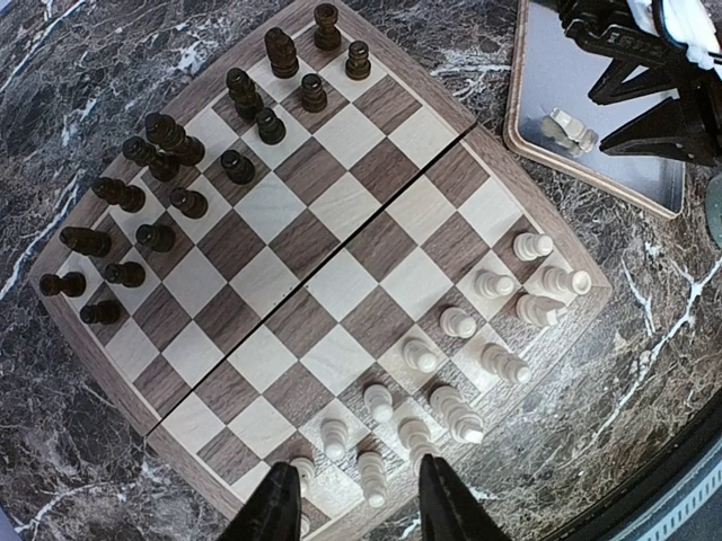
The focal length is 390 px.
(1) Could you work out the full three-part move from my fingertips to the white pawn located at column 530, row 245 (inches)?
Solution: To get to the white pawn located at column 530, row 245: 3.8 inches right, 0.8 inches up and 5.0 inches forward.
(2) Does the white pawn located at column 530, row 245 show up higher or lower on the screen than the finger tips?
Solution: The white pawn located at column 530, row 245 is higher in the picture.
